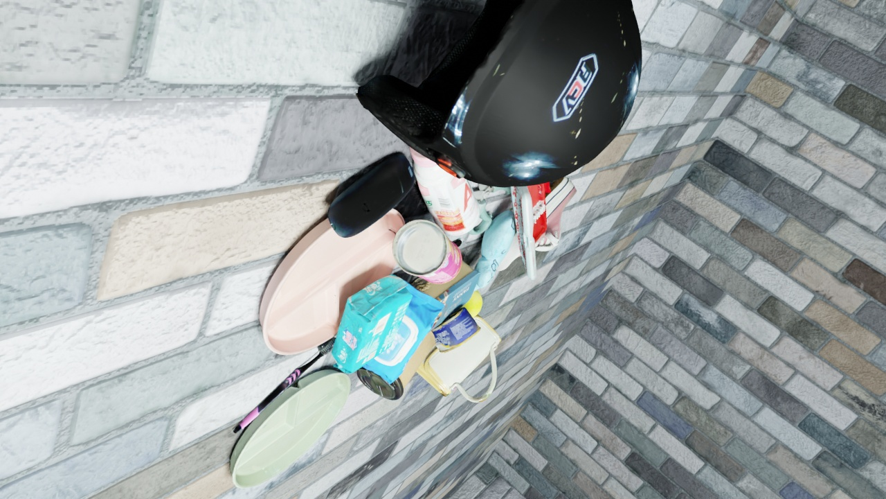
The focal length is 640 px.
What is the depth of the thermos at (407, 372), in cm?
110.2
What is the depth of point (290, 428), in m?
0.979
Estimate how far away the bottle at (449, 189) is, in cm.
82.3
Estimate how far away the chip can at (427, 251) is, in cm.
86.6
